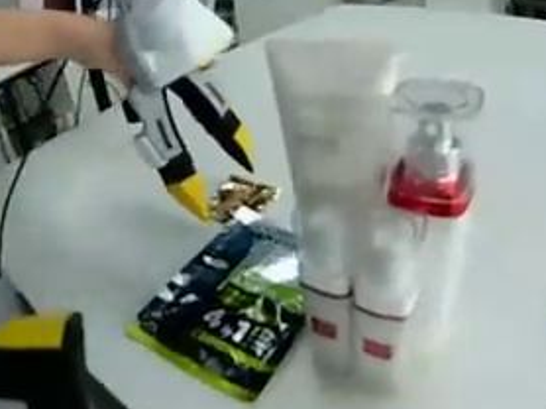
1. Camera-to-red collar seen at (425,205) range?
The camera is 16.4 centimetres from the red collar seen at (425,205).
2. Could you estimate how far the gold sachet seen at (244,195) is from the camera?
41.0 centimetres.
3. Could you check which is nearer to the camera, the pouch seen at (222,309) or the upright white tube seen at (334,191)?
Looks like the upright white tube.
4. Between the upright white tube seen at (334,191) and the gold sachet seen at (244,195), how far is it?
Somewhere around 22.7 centimetres.
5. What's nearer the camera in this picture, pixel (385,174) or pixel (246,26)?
Pixel (385,174) is the nearer one.
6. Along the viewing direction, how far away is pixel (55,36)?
I'd estimate 29.1 centimetres.
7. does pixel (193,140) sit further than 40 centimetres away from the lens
yes
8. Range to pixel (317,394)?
It's about 22.9 centimetres away.
